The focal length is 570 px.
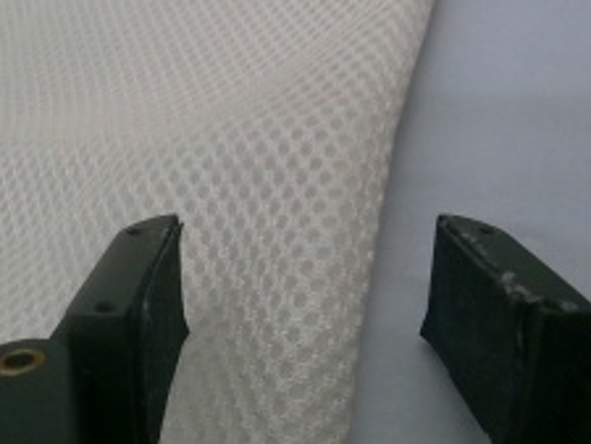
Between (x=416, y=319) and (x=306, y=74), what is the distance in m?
0.072

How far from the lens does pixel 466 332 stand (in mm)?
85

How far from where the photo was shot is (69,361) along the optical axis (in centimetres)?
6.8

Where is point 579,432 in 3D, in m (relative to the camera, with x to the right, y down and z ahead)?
(0.035, 0.026, 0.071)

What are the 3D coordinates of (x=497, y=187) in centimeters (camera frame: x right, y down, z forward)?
(4.6, -0.8, 13.2)

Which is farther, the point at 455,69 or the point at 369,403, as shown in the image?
the point at 455,69

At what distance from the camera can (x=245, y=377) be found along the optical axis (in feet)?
0.392

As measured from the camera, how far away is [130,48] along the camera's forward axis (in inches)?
7.51

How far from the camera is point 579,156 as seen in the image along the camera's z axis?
0.419 feet

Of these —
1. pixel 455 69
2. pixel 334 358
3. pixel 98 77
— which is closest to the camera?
pixel 334 358

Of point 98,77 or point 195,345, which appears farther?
point 98,77

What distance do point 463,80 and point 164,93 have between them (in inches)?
3.42

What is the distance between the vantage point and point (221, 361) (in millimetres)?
121

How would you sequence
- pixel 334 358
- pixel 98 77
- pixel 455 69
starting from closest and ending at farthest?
1. pixel 334 358
2. pixel 455 69
3. pixel 98 77

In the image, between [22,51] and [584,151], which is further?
[22,51]

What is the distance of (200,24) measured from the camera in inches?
7.35

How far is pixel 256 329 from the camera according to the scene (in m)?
0.124

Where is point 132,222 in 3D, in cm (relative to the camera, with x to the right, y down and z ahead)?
(-4.0, 0.0, 14.0)

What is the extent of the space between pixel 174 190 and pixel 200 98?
38 mm

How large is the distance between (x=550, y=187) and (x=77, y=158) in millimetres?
129

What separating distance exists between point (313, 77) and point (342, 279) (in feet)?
0.195

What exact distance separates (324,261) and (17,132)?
0.394ft

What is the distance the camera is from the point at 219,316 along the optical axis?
12.3 cm
